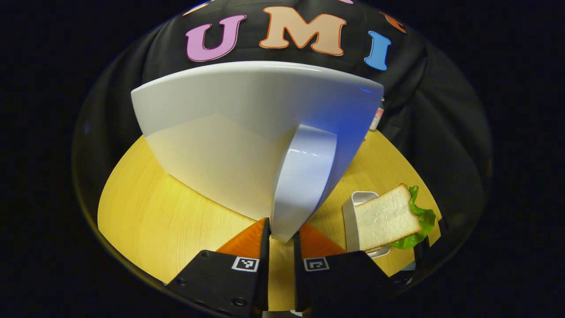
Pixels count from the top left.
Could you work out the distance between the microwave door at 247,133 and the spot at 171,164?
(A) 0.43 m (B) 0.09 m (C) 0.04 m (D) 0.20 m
D
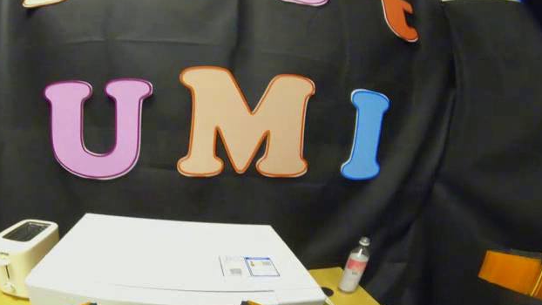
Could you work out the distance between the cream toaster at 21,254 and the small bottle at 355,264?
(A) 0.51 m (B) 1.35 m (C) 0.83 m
C
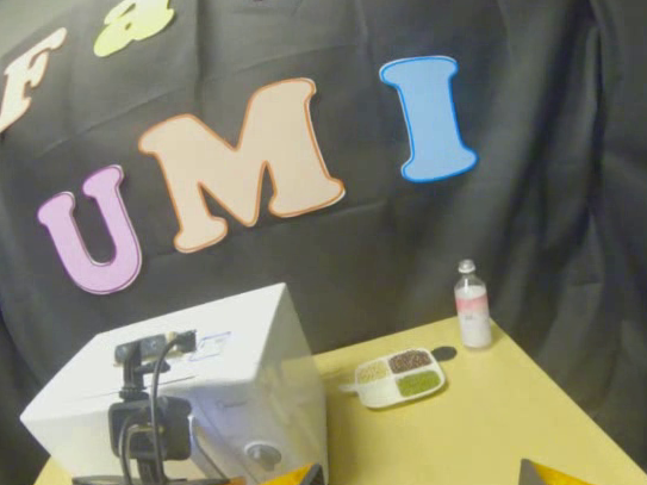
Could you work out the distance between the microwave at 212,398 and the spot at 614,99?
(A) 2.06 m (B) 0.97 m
B
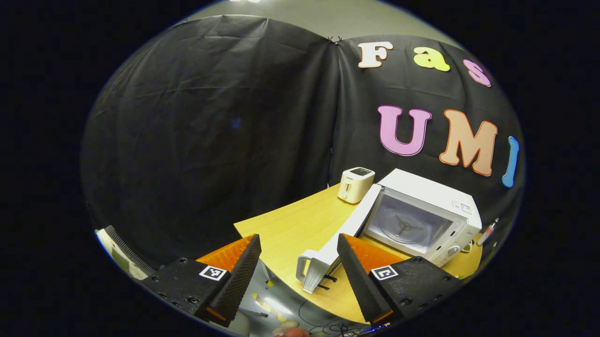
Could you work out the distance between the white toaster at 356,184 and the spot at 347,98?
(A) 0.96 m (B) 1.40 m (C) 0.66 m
C
